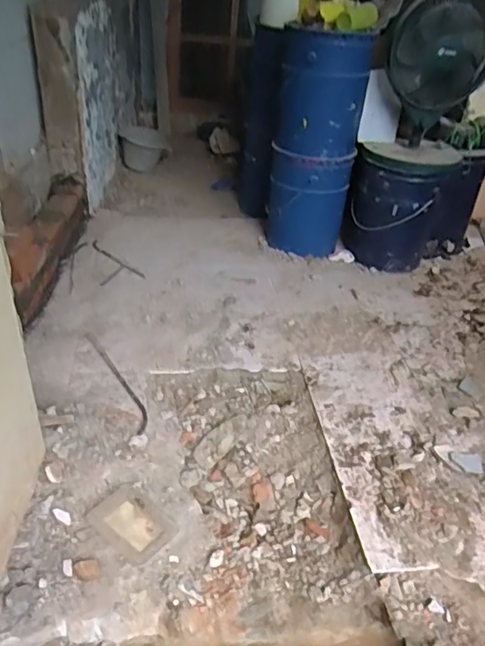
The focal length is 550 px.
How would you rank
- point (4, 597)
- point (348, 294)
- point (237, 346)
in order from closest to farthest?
1. point (4, 597)
2. point (237, 346)
3. point (348, 294)

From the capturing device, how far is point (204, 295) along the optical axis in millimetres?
1792

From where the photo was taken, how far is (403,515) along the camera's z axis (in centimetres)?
108.6

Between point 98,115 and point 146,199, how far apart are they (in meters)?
0.427

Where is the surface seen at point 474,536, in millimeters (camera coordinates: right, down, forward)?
(452, 417, 1064)

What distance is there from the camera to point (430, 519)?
1.083 metres

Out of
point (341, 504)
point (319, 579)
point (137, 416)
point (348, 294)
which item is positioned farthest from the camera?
point (348, 294)

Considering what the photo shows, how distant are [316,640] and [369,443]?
43.2 cm

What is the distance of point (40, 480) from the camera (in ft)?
3.589

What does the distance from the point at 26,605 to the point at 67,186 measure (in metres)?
1.624

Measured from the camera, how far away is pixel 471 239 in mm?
2308

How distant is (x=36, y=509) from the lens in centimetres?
103.7

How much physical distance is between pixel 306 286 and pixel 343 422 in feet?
2.180

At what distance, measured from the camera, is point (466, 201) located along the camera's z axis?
2142 mm

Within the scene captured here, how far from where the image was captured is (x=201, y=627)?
3.201ft

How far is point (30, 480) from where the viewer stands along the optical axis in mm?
1063

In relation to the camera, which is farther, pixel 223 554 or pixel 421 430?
pixel 421 430

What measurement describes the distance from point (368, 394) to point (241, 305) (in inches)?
20.84

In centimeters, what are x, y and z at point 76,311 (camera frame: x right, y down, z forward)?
(-49.3, -3.2, 164.8)

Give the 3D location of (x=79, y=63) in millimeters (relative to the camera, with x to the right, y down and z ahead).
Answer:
(-586, -931, 2049)

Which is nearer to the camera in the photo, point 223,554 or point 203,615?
point 203,615

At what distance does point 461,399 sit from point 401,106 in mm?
1066

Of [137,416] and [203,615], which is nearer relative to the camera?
[203,615]
